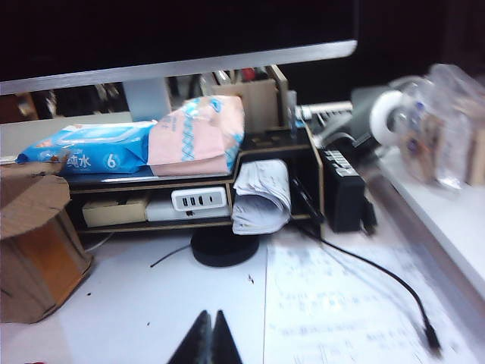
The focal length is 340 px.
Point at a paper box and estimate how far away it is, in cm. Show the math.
Pixel: (30, 251)
Endpoints: (46, 176), (46, 316)
Apparent size = 316 − 176 = 140 px
Physical size ≈ 16.7 cm
Depth = focal length × physical size ÷ apparent size = 340 × 16.7 ÷ 140 = 40.6 cm
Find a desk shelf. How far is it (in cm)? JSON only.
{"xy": [303, 162], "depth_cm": 57.5}
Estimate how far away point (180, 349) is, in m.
0.080
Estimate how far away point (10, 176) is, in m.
0.439
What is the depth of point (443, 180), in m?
0.490
